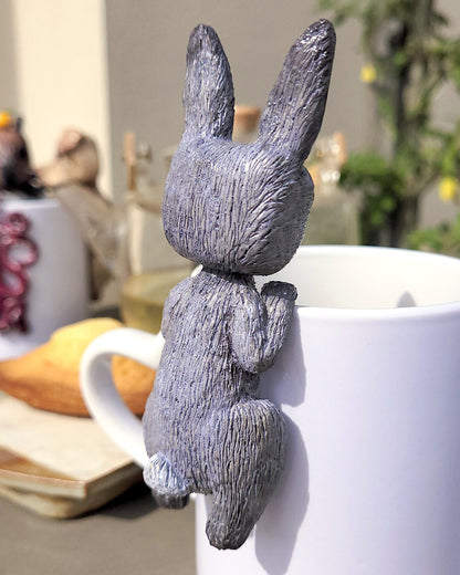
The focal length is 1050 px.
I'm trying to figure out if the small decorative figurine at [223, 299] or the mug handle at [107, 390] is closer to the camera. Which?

It looks like the small decorative figurine is nearer.

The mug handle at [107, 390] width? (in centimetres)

2.7 centimetres

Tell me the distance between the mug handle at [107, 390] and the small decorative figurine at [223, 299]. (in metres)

0.099 metres or so.

